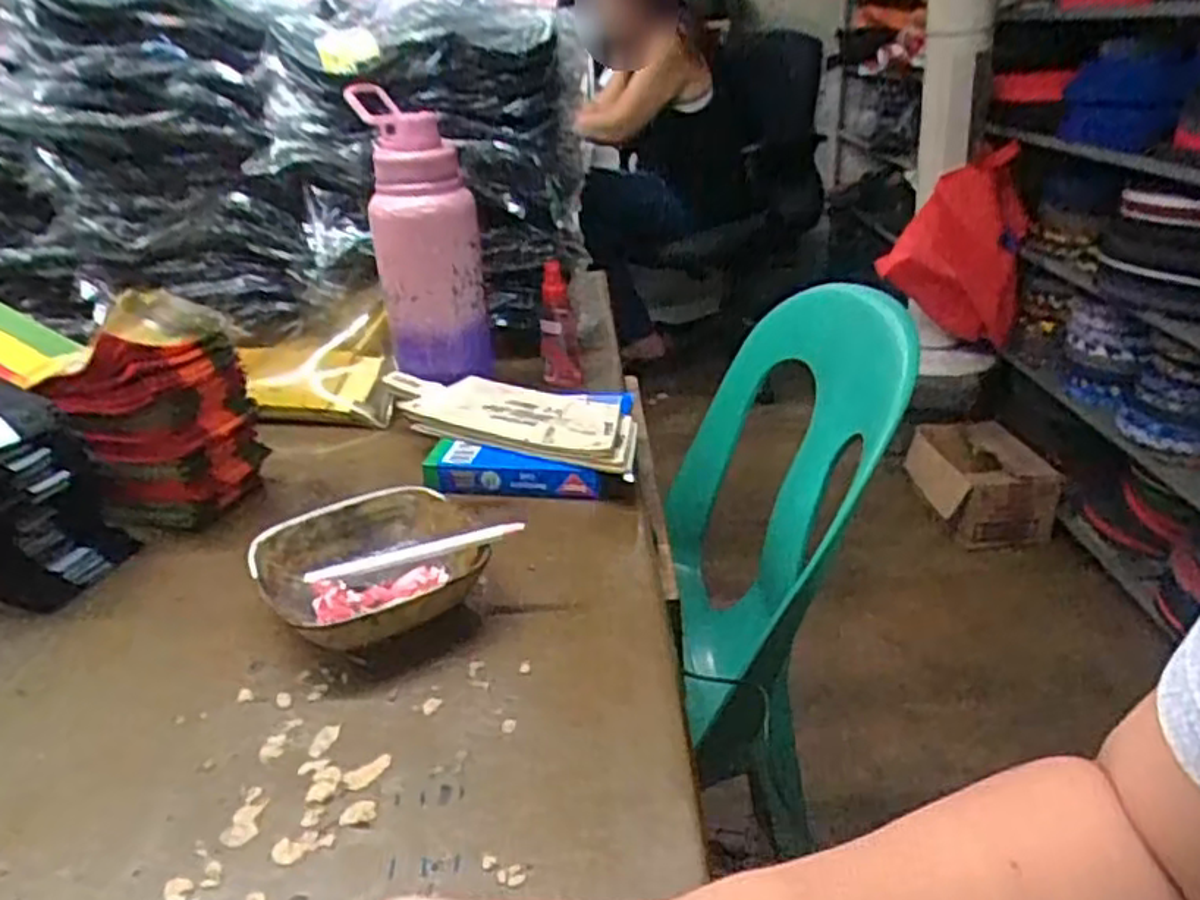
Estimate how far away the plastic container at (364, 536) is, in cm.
53.2
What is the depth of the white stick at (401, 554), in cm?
53.0
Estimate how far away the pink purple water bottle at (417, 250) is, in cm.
74.6
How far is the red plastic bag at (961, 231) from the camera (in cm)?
177.0
